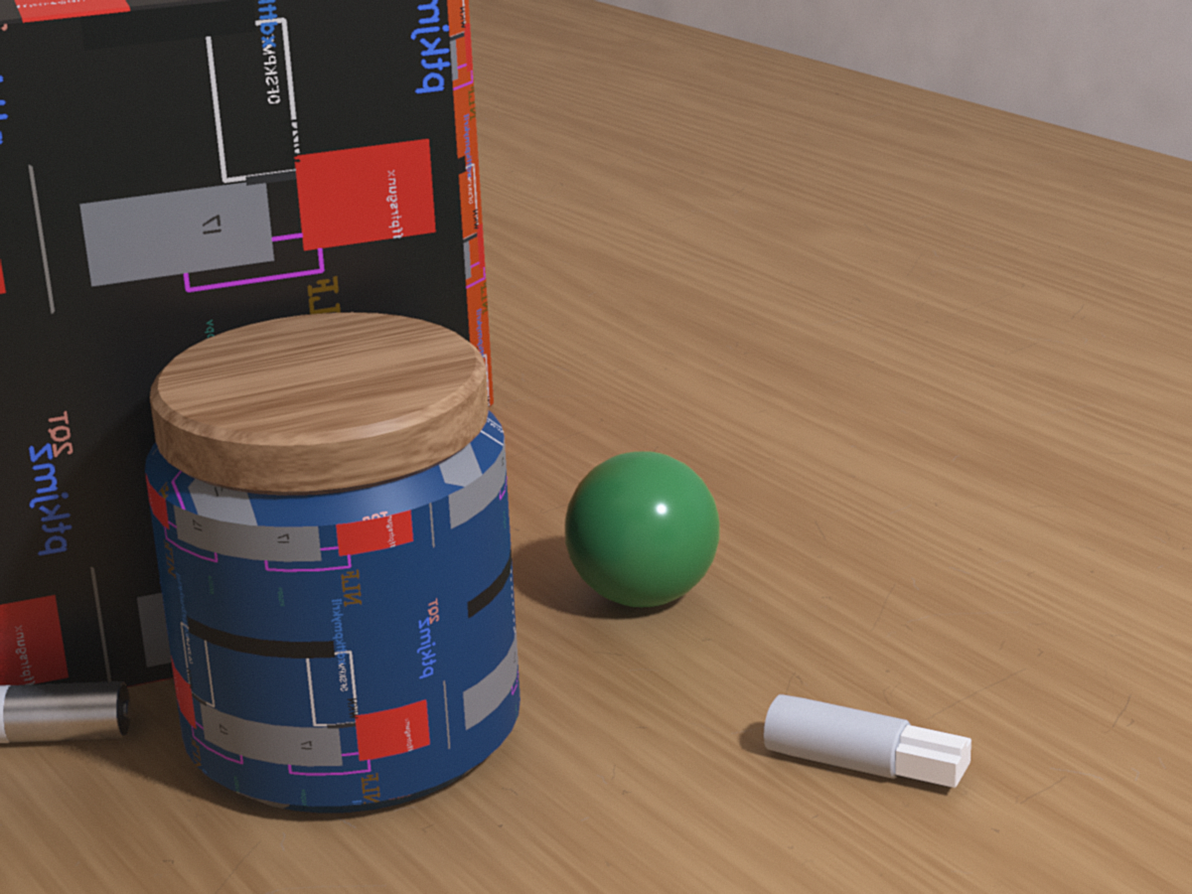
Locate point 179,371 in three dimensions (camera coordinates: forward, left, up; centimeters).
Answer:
(48.9, 9.7, 1.8)

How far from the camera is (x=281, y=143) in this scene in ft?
1.667

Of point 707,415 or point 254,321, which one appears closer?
point 254,321

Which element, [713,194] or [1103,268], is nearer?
[1103,268]

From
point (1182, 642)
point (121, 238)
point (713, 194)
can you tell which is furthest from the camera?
point (713, 194)

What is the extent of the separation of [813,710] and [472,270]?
0.785 ft

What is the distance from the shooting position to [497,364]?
74.9cm

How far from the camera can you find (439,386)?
0.474m

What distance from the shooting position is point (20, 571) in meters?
0.528

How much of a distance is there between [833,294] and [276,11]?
13.80 inches

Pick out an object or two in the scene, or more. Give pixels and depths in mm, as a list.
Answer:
- plug [864,741]: 495 mm
- battery [64,711]: 520 mm

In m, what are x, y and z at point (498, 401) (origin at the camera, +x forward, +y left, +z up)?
(0.718, 0.034, 0.015)

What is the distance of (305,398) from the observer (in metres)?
0.471

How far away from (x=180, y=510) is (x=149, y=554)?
0.074 metres

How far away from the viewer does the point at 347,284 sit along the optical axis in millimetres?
528

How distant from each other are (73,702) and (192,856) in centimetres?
6.3

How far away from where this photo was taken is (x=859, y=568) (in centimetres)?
59.7

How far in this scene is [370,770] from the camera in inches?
19.05
